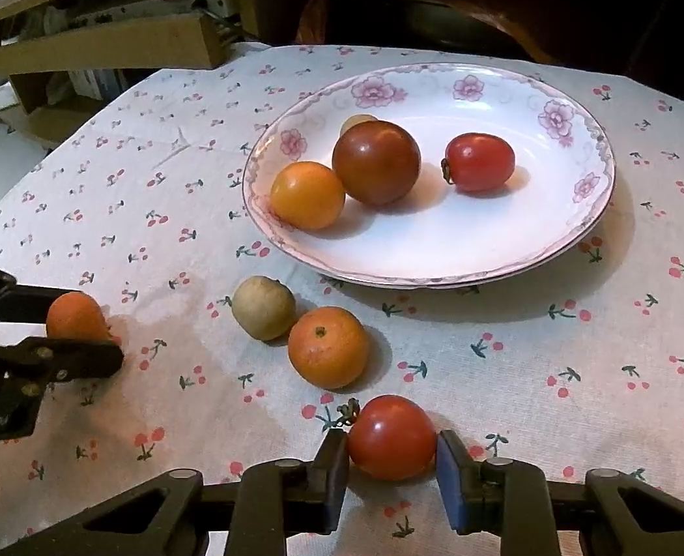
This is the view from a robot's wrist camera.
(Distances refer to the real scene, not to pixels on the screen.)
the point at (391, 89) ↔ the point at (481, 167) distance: 10 cm.
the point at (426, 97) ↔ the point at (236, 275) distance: 16 cm.
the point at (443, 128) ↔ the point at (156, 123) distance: 24 cm.
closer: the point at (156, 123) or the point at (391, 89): The point at (391, 89).
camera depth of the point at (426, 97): 29 cm.
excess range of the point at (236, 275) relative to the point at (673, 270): 5 cm.
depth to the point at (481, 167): 22 cm.
